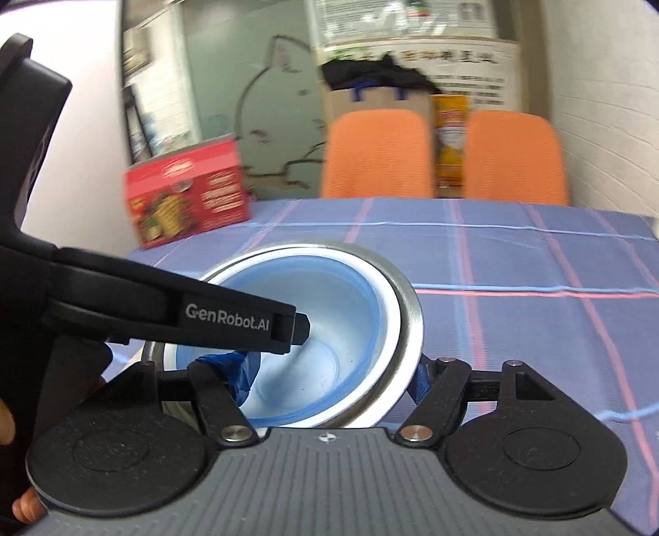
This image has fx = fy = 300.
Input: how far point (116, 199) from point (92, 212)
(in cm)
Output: 8.5
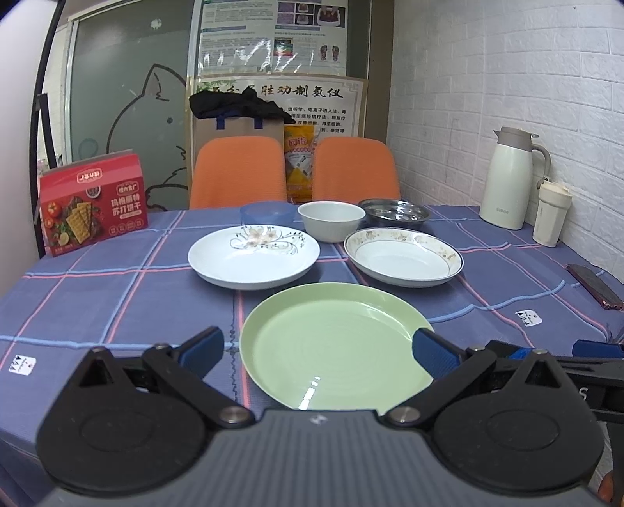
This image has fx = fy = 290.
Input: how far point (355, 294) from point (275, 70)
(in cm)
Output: 141.6
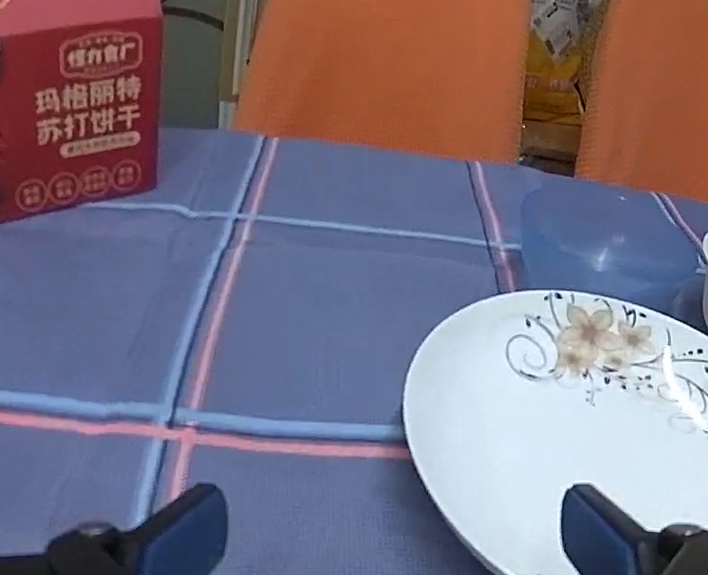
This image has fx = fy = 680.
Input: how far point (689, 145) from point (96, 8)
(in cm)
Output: 85.7
